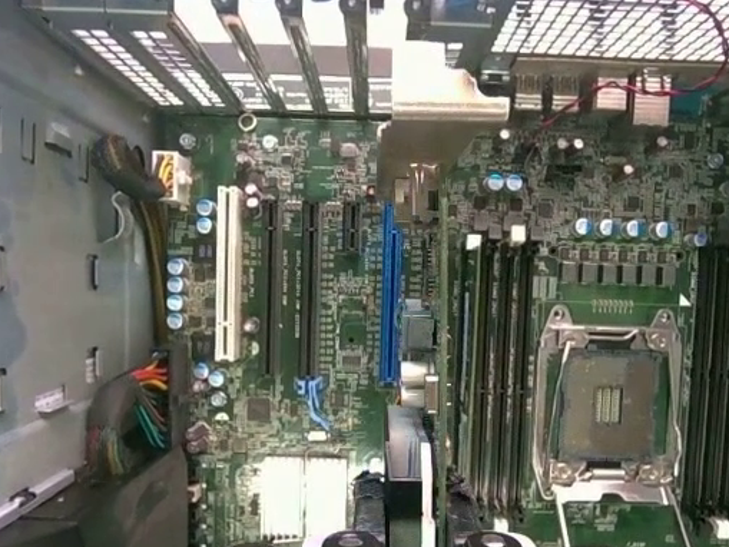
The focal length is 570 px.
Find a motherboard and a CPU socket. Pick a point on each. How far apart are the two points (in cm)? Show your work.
Motherboard: at (311, 186), depth ≈ 28.7 cm
CPU socket: at (612, 401), depth ≈ 29.4 cm
Gap across the image ≈ 19.1 cm
Depth gap = 29.4 - 28.7 = 0.7 cm
Distance = √(gap across the image² + depth gap²) = √(19.1² + 0.7²) = 19.1 cm
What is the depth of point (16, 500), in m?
0.18
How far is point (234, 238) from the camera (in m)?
0.28
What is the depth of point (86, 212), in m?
0.23
